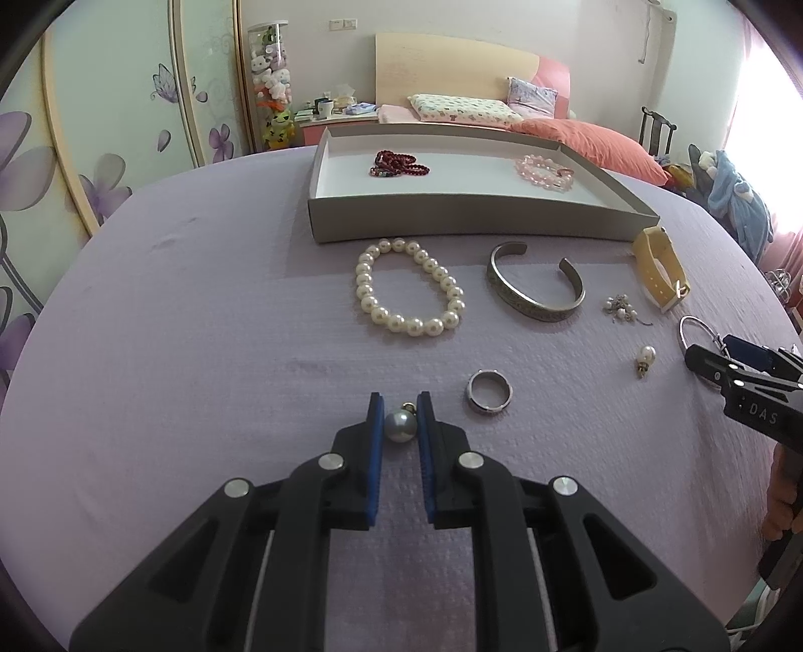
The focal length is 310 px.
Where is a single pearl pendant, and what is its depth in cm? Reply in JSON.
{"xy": [400, 428], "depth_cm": 11.7}
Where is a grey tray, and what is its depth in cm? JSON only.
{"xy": [477, 221], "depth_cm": 20.3}
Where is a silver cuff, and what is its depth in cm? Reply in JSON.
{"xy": [532, 306], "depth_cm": 16.3}
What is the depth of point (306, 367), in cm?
14.1
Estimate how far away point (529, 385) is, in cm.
13.9
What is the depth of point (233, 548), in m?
0.043
